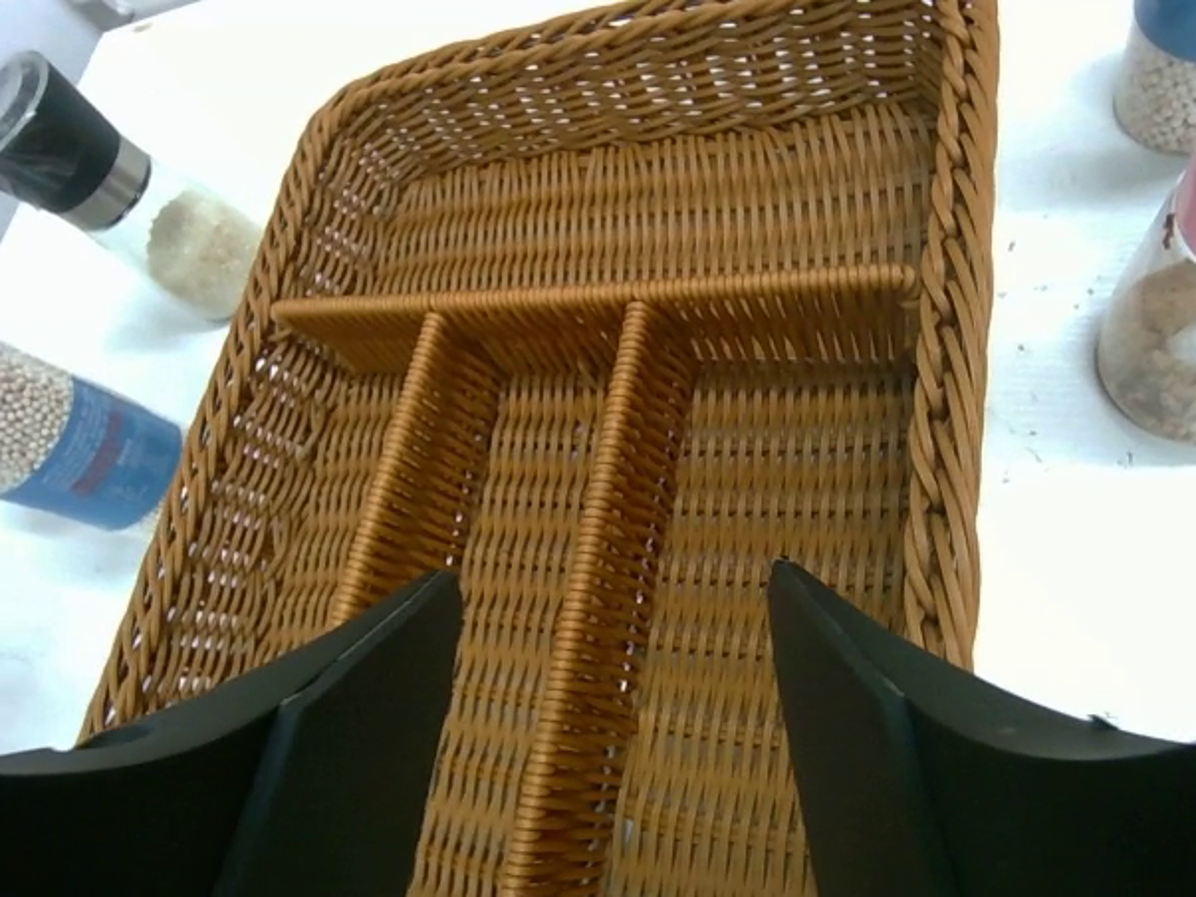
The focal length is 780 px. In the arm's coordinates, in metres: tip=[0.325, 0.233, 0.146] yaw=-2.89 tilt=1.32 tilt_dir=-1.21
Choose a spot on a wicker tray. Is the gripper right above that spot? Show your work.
Wicker tray: at (609, 326)
Spot straight below the gripper: (772, 682)
Gap right in the image ≈ -0.036 m
Gap up in the image ≈ 0.119 m
Image right, in the arm's axes = (cos(yaw), sin(yaw)) = (cos(-2.89), sin(-2.89)) = (-0.969, -0.249)
Image up, in the arm's axes = (-sin(yaw), cos(yaw)) = (0.249, -0.969)
Move = gap right × image right + gap up × image up = -0.036 × (-0.969, -0.249) + 0.119 × (0.249, -0.969) = (0.065, -0.106) m
Goal = tip + move = (0.325, 0.233) + (0.065, -0.106) = (0.390, 0.127) m
Length of the move = √(0.065² + (-0.106)²) = 0.124 m
Lined up (within 0.02 m)? 0.124 ≥ 0.02, so no
